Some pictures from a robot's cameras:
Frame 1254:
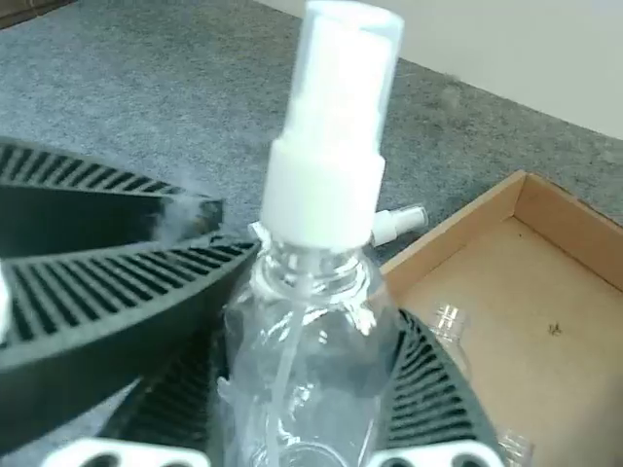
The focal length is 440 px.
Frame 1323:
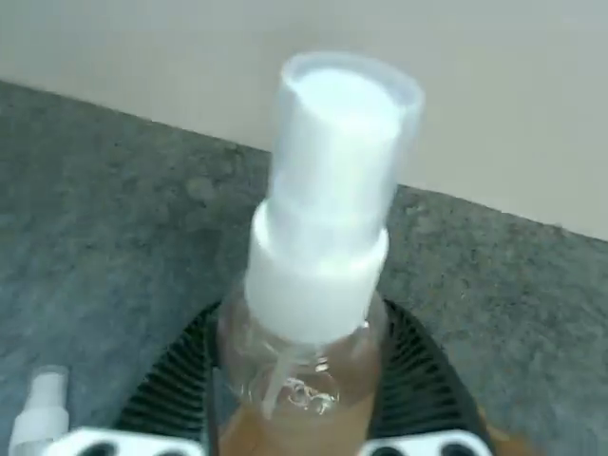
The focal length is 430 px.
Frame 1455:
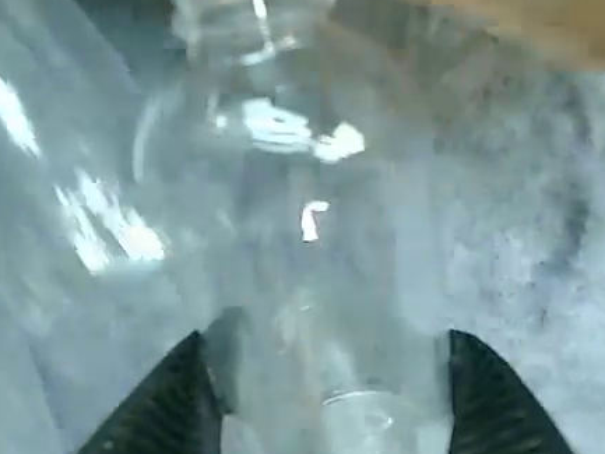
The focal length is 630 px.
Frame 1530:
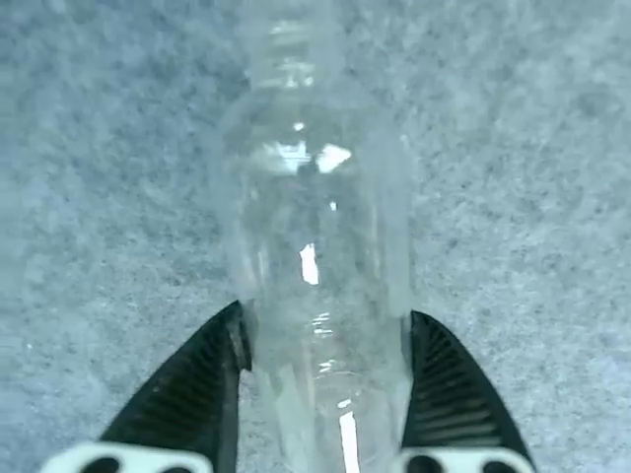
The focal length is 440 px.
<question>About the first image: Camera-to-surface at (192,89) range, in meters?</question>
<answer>roughly 0.427 meters</answer>
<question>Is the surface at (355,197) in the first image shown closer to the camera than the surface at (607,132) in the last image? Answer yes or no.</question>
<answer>yes</answer>
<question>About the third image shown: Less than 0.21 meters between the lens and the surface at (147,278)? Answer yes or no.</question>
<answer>yes</answer>
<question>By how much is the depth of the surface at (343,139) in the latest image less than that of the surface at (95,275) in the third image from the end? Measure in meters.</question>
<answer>0.150 meters</answer>
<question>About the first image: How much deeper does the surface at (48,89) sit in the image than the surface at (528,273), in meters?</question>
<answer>roughly 0.143 meters</answer>
